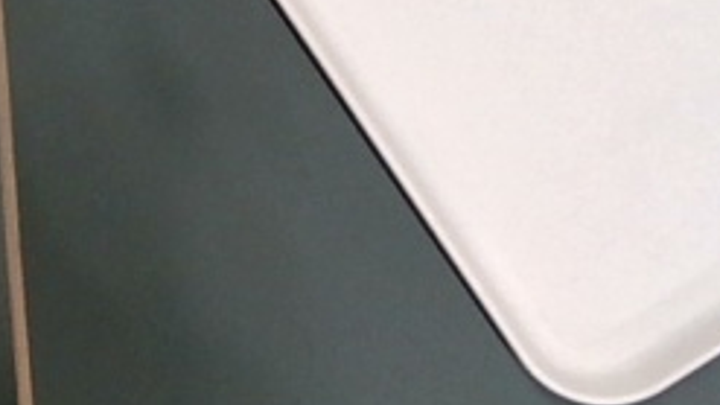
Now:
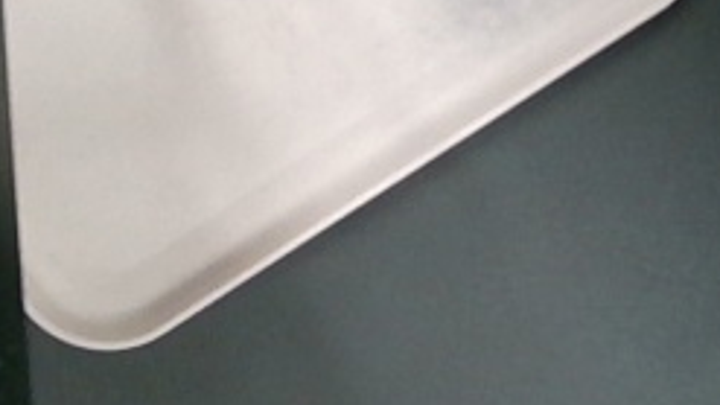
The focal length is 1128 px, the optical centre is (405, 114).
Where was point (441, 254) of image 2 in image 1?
out of view
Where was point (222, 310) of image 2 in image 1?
[707, 365]
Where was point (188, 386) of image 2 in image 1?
out of view
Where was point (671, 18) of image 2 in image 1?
out of view
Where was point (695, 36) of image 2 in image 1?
out of view
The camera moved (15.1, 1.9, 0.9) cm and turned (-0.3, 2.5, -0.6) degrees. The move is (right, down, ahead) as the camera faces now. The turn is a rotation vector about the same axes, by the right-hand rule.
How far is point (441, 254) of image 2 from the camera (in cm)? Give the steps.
In image 1: out of view, so can't triangulate
Estimated depth ≈ 38.9 cm
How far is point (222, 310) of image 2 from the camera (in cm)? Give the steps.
In image 1: (707, 365)
Lens distortion: small
Without the rotation = (707, 365) rotated by (0.3, -2.5, 0.6) degrees = (652, 359)
Shift in x = 652 - 222 = 430 px
Pixels from centre = 652 - 405 = 247 px
Depth = (focal length · move right - pixels from centre · move ahead) / shift = (1128 · 15.1 - 247 · 0.9) / 430 = (17032.8 - 222.3) / 430 = 16810.5 / 430 = 39.1 cm
